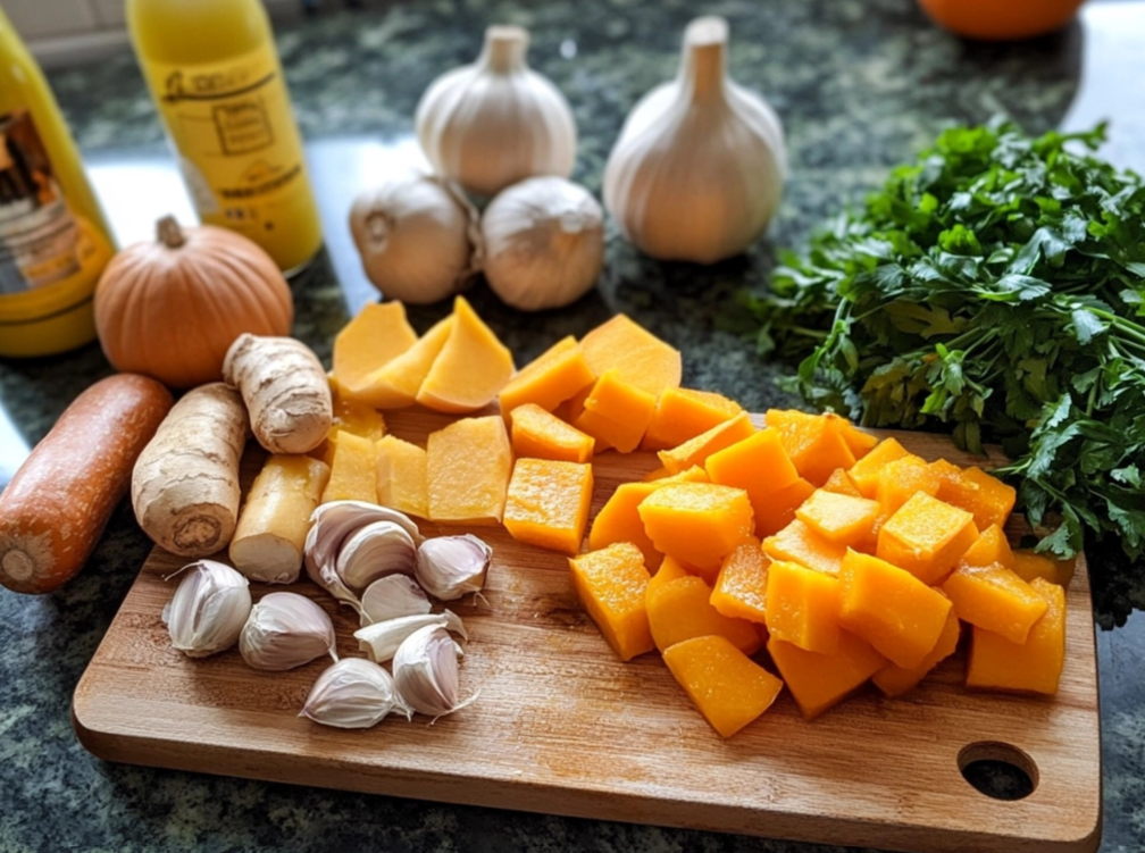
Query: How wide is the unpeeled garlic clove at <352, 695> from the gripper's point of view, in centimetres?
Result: 1.9 cm
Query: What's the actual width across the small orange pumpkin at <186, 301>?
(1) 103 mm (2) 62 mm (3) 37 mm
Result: 2
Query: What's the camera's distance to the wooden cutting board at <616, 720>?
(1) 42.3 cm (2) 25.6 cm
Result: 1
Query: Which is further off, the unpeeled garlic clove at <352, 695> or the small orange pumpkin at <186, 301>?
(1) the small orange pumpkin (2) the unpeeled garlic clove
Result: 1
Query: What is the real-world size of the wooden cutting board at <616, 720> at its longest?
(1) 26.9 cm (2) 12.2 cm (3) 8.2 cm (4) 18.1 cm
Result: 1
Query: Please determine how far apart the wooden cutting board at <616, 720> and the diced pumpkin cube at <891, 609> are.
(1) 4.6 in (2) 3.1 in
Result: 2
